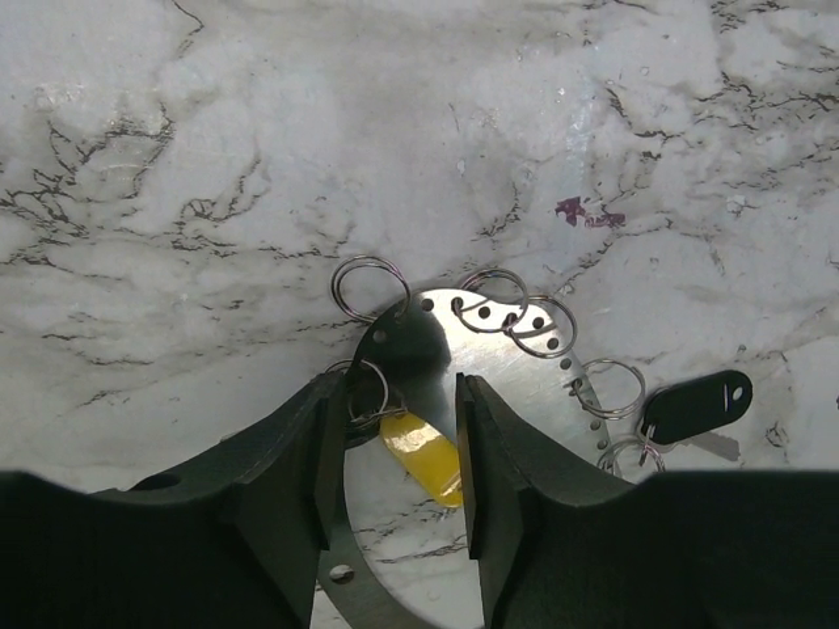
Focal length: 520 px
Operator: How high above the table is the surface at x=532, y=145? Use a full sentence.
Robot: The surface at x=532, y=145 is 0.0cm above the table.
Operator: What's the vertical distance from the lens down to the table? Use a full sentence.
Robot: The lens's height over the table is 15.8cm.
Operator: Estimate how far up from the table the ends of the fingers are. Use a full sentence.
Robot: To bring its tips level with the table, the hand must descend 2.2cm.
